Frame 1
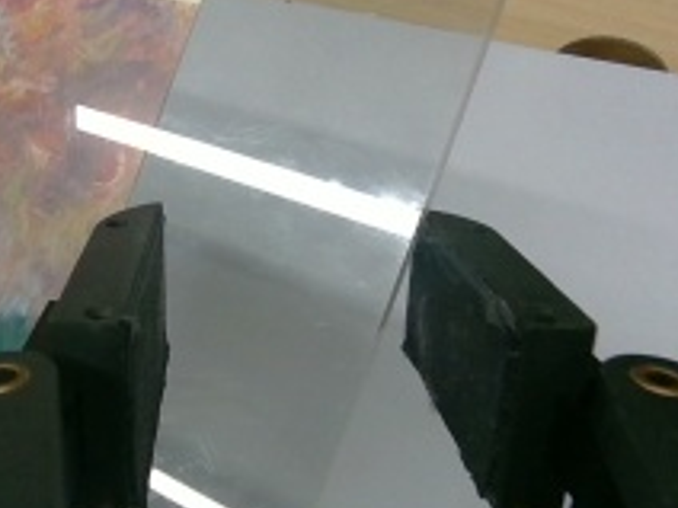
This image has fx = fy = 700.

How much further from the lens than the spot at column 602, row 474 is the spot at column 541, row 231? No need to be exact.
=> 19 centimetres.
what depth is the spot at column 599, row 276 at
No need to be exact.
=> 25 centimetres.
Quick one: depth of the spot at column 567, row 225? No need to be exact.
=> 26 centimetres.
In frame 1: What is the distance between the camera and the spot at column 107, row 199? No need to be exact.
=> 11 centimetres.
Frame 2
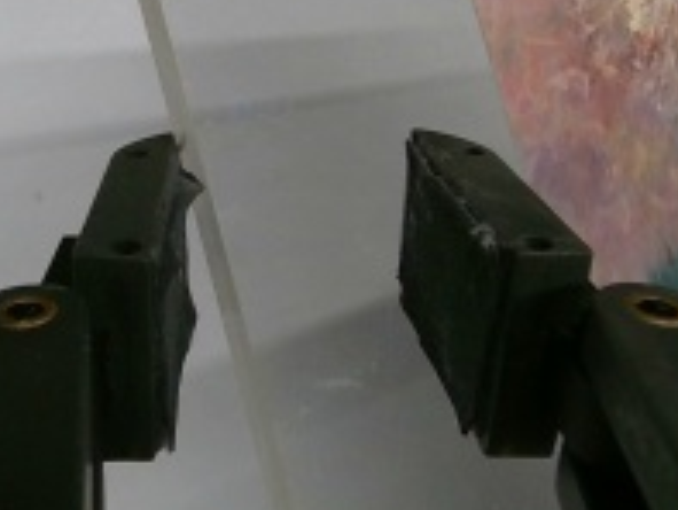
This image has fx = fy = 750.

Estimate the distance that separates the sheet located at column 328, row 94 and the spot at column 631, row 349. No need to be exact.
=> 7 centimetres.
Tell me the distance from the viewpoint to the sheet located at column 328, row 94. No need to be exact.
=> 12 centimetres.
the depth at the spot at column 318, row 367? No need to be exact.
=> 11 centimetres.
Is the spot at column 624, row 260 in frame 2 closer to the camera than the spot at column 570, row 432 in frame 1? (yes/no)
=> No.
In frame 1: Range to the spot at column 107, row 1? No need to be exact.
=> 11 centimetres.
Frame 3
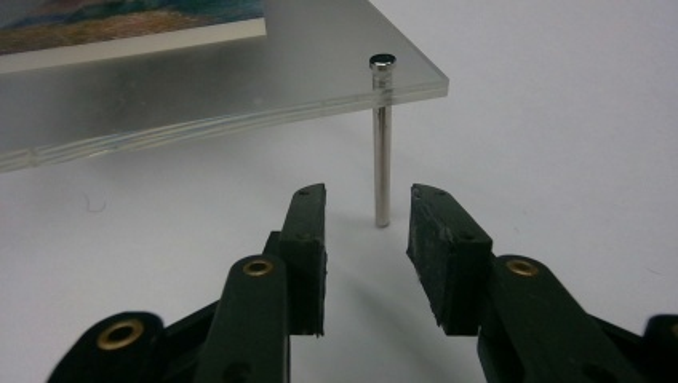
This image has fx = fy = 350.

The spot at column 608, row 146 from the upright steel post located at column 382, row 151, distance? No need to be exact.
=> 13 centimetres.
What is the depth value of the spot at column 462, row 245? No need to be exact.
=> 7 centimetres.
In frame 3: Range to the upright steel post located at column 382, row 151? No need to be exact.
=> 10 centimetres.
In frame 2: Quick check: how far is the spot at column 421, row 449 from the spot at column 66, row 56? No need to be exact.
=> 18 centimetres.
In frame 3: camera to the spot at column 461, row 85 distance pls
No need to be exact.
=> 20 centimetres.
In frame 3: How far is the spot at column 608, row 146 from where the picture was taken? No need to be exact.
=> 17 centimetres.
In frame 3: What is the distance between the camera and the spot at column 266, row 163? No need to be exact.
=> 17 centimetres.
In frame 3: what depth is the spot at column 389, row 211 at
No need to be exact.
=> 14 centimetres.
